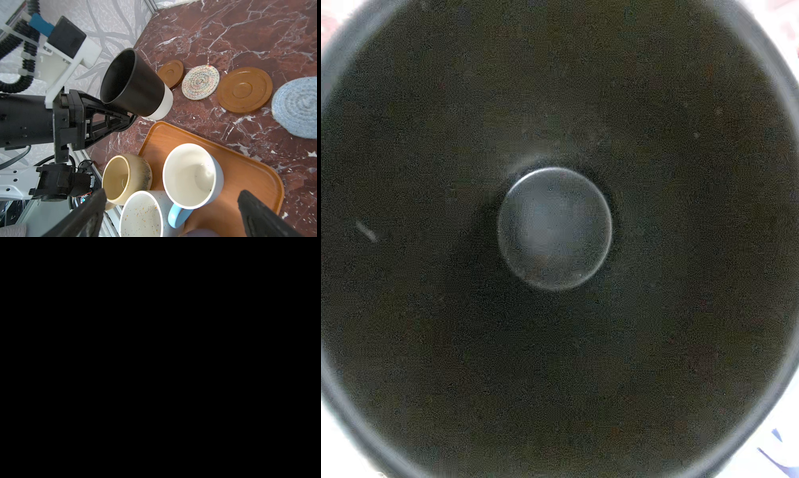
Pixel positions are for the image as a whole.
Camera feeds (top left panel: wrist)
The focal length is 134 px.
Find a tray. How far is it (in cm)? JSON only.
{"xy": [241, 168], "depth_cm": 25.0}
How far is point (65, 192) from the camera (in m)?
0.350
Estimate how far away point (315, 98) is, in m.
0.229
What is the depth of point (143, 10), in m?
0.706
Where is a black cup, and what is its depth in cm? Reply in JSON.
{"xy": [132, 86], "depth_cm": 18.2}
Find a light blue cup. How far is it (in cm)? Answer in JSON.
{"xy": [190, 176], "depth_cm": 27.0}
